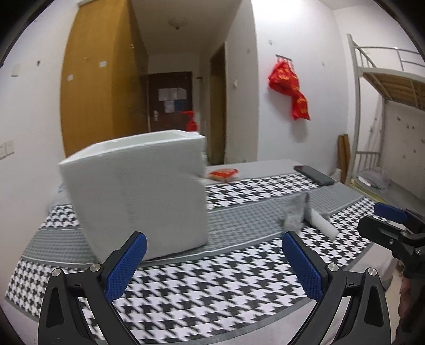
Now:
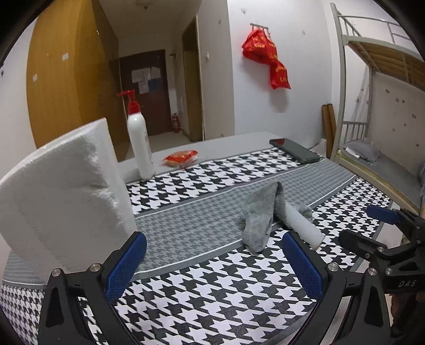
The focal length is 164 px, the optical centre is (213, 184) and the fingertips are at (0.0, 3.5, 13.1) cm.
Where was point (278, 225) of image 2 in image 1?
[305, 223]
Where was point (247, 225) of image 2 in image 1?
[286, 220]
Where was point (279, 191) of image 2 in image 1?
[307, 199]
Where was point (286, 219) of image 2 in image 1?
[311, 219]
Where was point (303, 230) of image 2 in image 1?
[323, 226]
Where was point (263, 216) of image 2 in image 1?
[296, 215]
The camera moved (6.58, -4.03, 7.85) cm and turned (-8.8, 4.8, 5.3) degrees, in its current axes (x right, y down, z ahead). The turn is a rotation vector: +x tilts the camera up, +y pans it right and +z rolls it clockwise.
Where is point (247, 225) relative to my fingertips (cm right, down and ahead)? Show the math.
Match in image 1: (286, 220)
Lens distortion: small
With the camera's turn undone = (286, 220) rotated by (8.8, -4.8, -5.3) degrees = (271, 188)
Parallax in y = 188 − 225 = -37 px
Pixels from centre = 188 − 184 = 4 px
Depth = (focal length × move down − pixels from centre × move ahead) ÷ parallax = (164 × (-4.03) − 4 × 7.85) ÷ (-37) = (-660.92 − 31.4) ÷ (-37) = -692.32 ÷ (-37) = 18.7 cm
Right of the camera ≈ 4.0 cm
Down from the camera ≈ 4.8 cm
From the fingertips = (right, down, depth) − fingertips = (4.0, 4.8, 18.7) − (0.0, 3.5, 13.1) = (4.0, 1.3, 5.6) cm
Between the fingers? no
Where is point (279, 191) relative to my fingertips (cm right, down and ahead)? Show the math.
Match in image 1: (307, 199)
Lens distortion: large, but it mostly cancels out here
With the camera's turn undone = (307, 199) rotated by (8.8, -4.8, -5.3) degrees = (289, 166)
Parallax in y = 166 − 191 = -25 px
Pixels from centre = 166 − 184 = -18 px
Depth = (focal length × move down − pixels from centre × move ahead) ÷ parallax = (164 × (-4.03) − (-18) × 7.85) ÷ (-25) = (-660.92 − (-141.3)) ÷ (-25) = -519.62 ÷ (-25) = 20.8 cm
Right of the camera ≈ 8.9 cm
Down from the camera ≈ 0.9 cm
From the fingertips = (right, down, depth) − fingertips = (8.9, 0.9, 20.8) − (0.0, 3.5, 13.1) = (8.9, -2.6, 7.7) cm
Between the fingers? no
